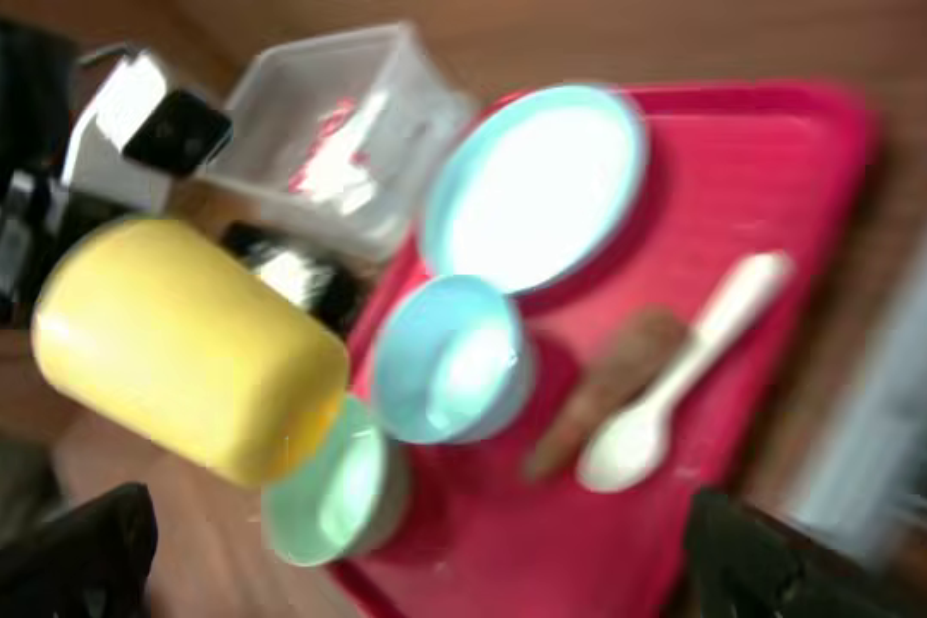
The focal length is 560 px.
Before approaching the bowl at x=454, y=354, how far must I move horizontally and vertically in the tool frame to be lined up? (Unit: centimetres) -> 2.3 to the right, 13.2 down
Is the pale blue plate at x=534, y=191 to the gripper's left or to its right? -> right
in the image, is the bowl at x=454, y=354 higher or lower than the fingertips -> Higher.
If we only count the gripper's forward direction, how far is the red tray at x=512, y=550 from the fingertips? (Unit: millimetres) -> 165
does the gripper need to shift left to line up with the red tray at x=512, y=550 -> No.
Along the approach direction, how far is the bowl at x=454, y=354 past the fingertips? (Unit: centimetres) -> 29.0
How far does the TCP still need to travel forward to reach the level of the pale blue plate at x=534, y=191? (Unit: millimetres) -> 356
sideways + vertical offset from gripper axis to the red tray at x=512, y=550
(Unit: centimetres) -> 5.3 to the right, 19.2 down
